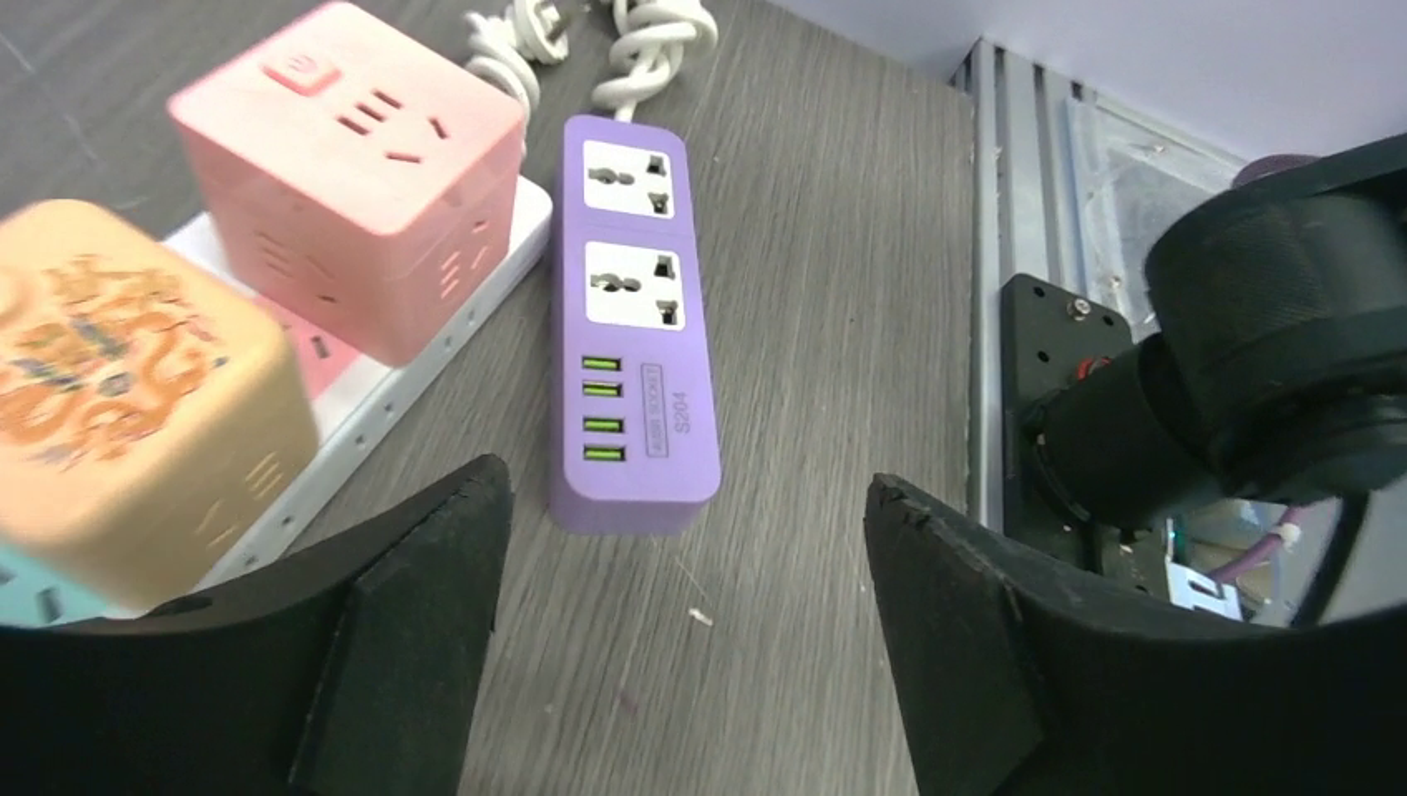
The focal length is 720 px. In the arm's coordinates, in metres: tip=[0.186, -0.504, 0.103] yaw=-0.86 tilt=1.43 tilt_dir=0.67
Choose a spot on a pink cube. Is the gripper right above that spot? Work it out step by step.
Pink cube: pixel (354, 141)
Spot straight below the gripper: (609, 606)
Error right in the image ~ -0.082 m
Error up in the image ~ 0.078 m
Image right, in the arm's axes = (cos(yaw), sin(yaw)) = (cos(-0.86), sin(-0.86)) = (0.652, -0.758)
Image up, in the arm's axes = (-sin(yaw), cos(yaw)) = (0.758, 0.652)
Move = error right * image right + error up * image up = -0.082 * (0.652, -0.758) + 0.078 * (0.758, 0.652) = (0.006, 0.113) m
Target = tip + move = (0.186, -0.504) + (0.006, 0.113) = (0.192, -0.391) m
Distance to move = sqrt(0.006**2 + 0.113**2) = 0.113 m
Lined up (within 0.02 m)? 0.113 >= 0.02, so no
